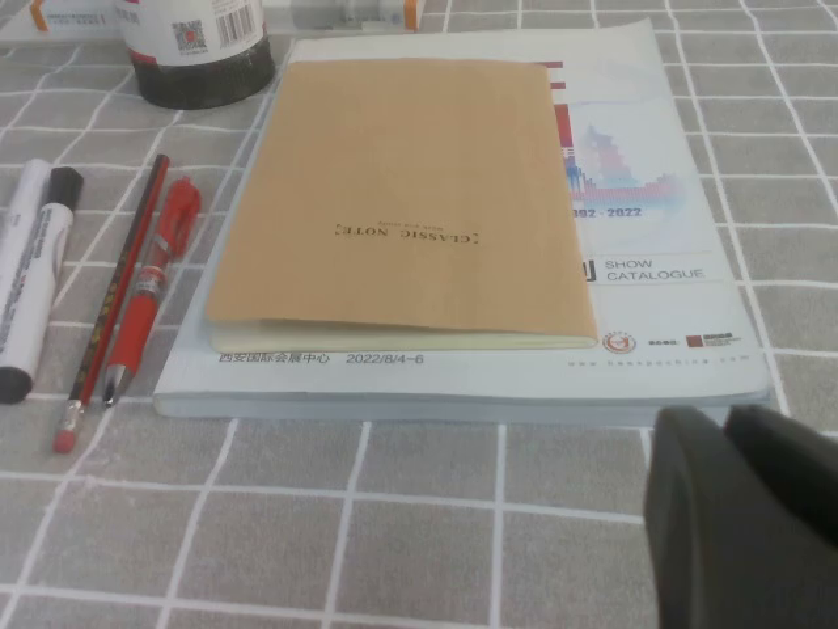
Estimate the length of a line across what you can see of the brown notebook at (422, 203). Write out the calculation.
Actual size ≈ 14.3 cm
Opposite edges: (238, 206), (568, 202)
Size in the image = √((568 - 238)² + (206 - 202)²) = 330 px
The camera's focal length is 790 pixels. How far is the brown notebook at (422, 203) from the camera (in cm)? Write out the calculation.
Distance from the camera = focal length × actual size / size in the image = 790 × 14.3 / 330 = 34.2 cm
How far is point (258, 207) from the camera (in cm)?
33.3
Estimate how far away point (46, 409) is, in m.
0.297
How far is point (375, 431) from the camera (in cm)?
28.0
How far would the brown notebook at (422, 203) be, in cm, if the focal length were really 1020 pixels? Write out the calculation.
Distance from the camera = focal length × actual size / size in the image = 1020 × 14.3 / 330 = 44.2 cm
